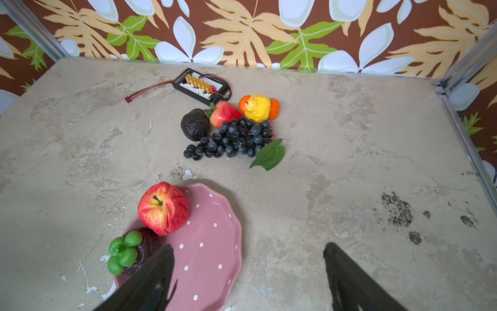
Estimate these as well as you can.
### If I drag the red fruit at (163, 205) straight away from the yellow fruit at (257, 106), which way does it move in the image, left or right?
Left.

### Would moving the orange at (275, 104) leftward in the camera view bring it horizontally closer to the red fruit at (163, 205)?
Yes.

